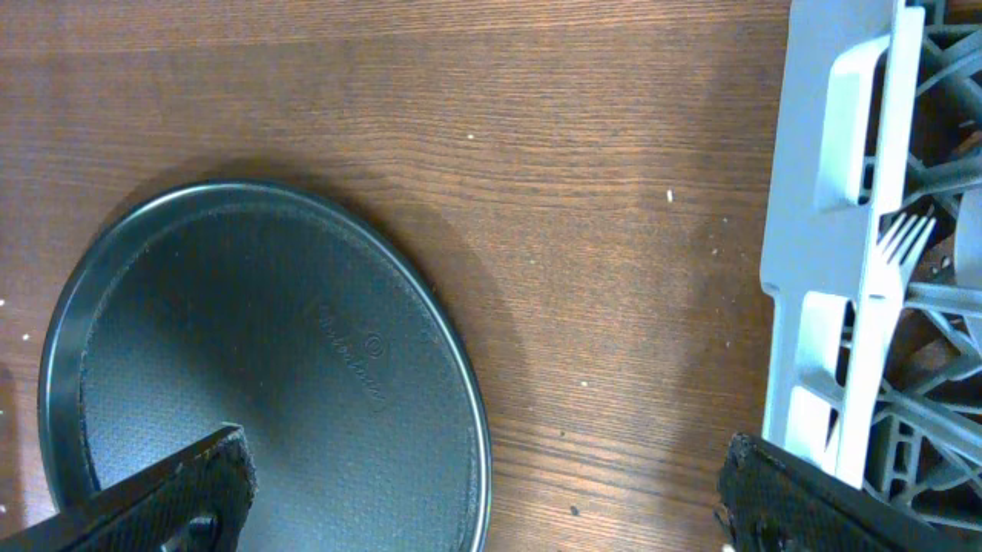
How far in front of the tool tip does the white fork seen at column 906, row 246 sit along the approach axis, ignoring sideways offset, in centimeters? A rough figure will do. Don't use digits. fourteen centimetres
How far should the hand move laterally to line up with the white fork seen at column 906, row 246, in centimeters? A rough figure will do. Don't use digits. nineteen centimetres right
